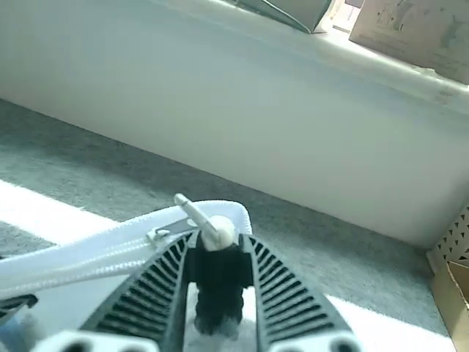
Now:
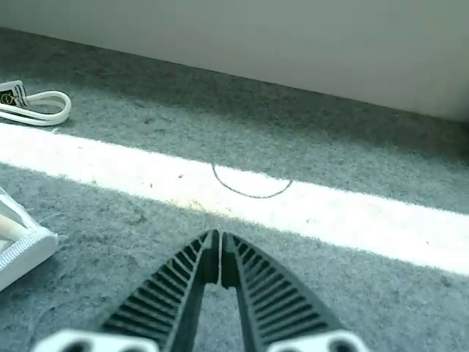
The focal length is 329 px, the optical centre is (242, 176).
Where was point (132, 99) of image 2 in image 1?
[146, 189]
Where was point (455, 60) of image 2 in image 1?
[404, 195]
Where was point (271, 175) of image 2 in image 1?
hidden
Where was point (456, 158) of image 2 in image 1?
[406, 274]
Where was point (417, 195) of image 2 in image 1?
[371, 302]
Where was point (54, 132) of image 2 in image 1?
[81, 209]
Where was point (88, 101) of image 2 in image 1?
[111, 187]
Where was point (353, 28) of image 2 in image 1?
[326, 161]
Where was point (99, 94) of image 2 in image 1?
[120, 182]
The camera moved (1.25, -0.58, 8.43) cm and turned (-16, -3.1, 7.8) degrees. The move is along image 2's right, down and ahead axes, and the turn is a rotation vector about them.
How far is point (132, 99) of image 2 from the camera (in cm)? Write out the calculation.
In image 1: (146, 189)
Lens distortion: small
Corrected for the turn = (146, 189) rotated by (16, 3.1, -7.8) degrees = (159, 108)
Parallax in x = 159 - 132 = 27 px
Pixels from centre = 159 - 242 = -83 px
Depth = (focal length · move right - pixels from centre · move ahead) / parallax = (329 · 1.25 - (-83) · 8.43) / 27 = (411.25 - (-699.69)) / 27 = 1110.94 / 27 = 41.1 cm
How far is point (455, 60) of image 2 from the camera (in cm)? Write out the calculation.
In image 1: (404, 195)
Lens distortion: small
Corrected for the turn = (404, 195) rotated by (16, 3.1, -7.8) degrees = (427, 76)
Parallax in x = 427 - 455 = -28 px
Pixels from centre = 427 - 242 = 185 px
Depth = (focal length · move right - pixels from centre · move ahead) / parallax = (329 · 1.25 - 185 · 8.43) / (-28) = (411.25 - 1559.55) / (-28) = -1148.3 / (-28) = 41.0 cm
